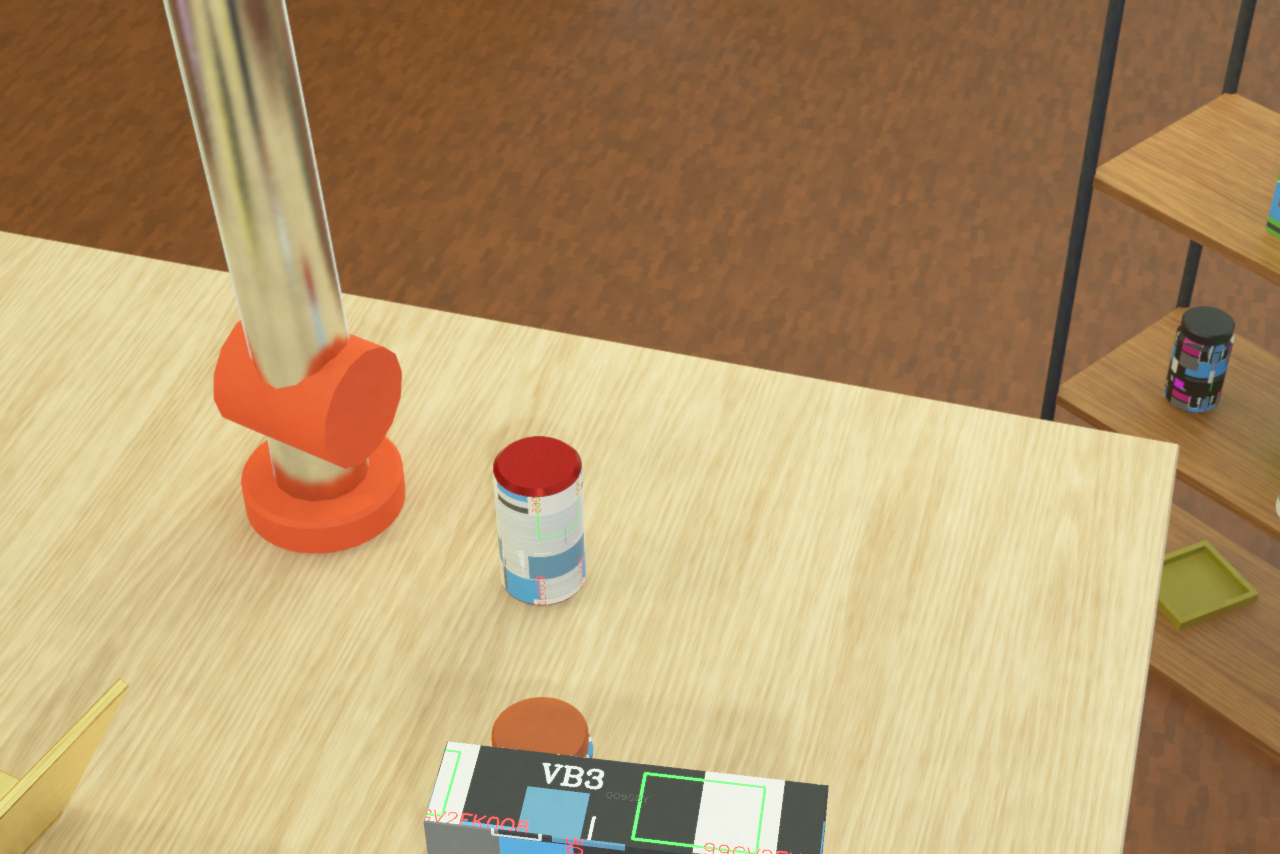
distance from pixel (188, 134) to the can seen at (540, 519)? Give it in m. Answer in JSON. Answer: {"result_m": 2.03}
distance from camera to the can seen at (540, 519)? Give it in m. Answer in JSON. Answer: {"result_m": 1.44}
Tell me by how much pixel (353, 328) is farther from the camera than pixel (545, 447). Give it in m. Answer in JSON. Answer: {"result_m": 0.31}
